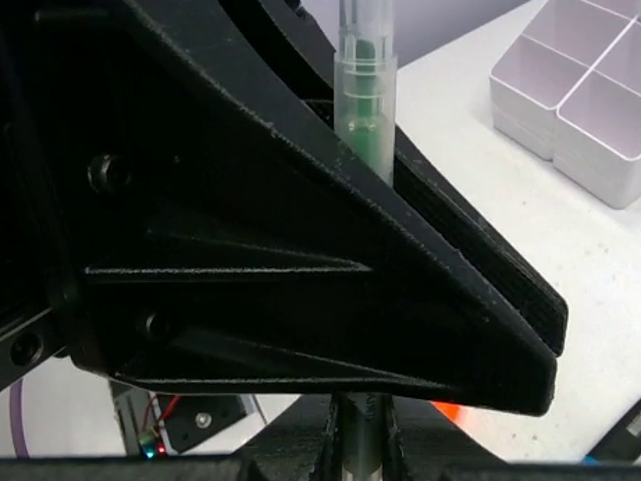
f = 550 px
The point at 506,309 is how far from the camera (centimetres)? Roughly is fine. 8 centimetres
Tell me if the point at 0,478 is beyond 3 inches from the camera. no
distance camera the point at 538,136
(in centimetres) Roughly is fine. 55 centimetres
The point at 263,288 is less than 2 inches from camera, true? no
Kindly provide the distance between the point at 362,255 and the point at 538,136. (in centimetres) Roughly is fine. 53 centimetres
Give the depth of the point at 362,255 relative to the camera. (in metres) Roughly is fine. 0.09 metres
